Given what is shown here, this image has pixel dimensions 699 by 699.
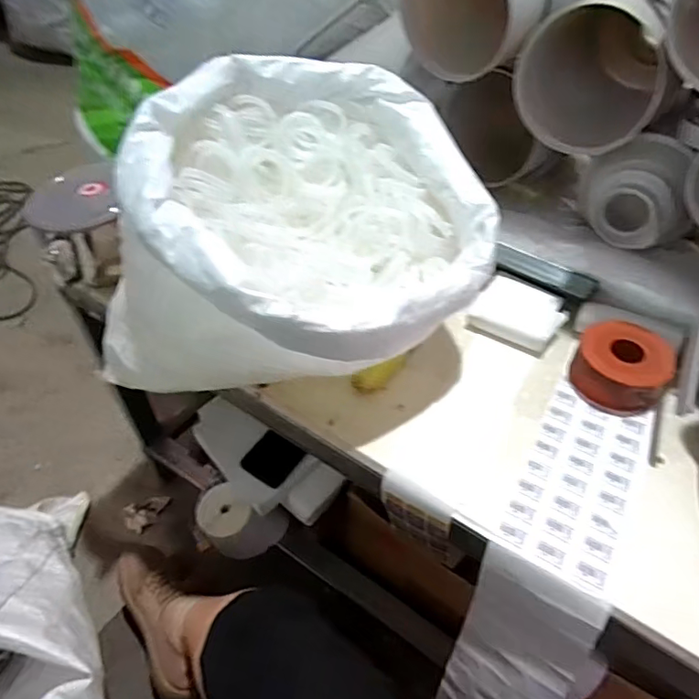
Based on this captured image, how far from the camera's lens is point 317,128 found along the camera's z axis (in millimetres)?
629

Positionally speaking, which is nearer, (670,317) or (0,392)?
(670,317)

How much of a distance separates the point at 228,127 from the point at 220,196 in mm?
75

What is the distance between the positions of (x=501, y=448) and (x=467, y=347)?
0.478ft

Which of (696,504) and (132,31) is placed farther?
(132,31)

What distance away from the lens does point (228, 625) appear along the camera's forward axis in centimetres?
51.2

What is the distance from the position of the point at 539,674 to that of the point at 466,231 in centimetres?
44.3

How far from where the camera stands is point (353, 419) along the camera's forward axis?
57.9cm

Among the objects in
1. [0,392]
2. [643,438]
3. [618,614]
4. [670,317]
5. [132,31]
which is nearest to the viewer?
[618,614]

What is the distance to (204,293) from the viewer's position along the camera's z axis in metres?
0.465

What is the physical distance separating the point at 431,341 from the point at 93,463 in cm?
95.8

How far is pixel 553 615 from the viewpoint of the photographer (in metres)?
0.476

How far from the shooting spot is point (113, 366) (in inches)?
25.11

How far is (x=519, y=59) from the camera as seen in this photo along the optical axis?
62.1 cm

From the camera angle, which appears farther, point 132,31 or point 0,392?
point 0,392

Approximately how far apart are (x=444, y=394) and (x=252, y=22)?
0.587 m

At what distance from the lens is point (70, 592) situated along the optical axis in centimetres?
70.5

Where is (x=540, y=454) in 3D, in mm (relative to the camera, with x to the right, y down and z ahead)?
(196, 108, 550)

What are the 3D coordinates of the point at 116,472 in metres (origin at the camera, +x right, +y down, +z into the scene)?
(-0.555, 0.293, 1.273)

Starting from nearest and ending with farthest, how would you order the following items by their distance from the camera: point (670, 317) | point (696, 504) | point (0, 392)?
point (696, 504) < point (670, 317) < point (0, 392)

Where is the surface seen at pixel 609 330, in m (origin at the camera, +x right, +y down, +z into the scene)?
(0.296, -0.021, 0.607)

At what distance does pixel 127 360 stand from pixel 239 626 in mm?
310

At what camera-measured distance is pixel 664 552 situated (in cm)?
47.8
